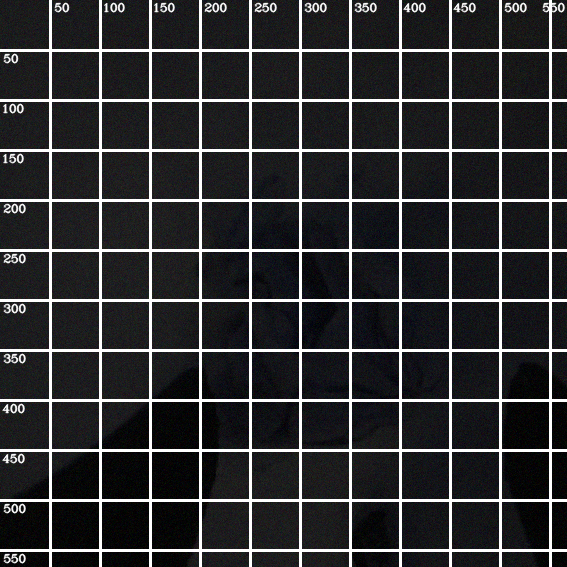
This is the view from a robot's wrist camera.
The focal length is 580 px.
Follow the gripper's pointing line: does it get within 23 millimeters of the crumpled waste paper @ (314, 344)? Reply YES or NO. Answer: YES
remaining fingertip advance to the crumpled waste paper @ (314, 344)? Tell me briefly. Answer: About 6 millimeters along the axis.
